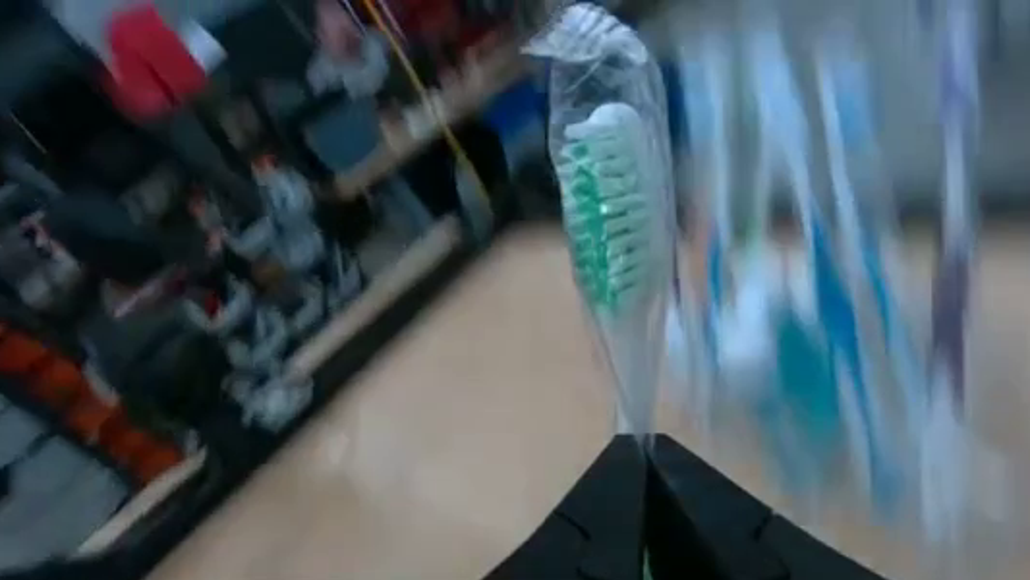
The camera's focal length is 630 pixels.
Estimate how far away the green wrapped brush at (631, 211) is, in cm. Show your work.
Actual span ≈ 2.0 cm
Endpoints: (565, 226), (675, 202)
Apparent span = √((675 - 565)² + (226 - 202)²) = 113 px
Depth = focal length · actual span / apparent span = 630 · 2.0 / 113 = 11.2 cm
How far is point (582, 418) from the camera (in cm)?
42.2
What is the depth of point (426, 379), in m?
0.573
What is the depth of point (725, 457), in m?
0.335
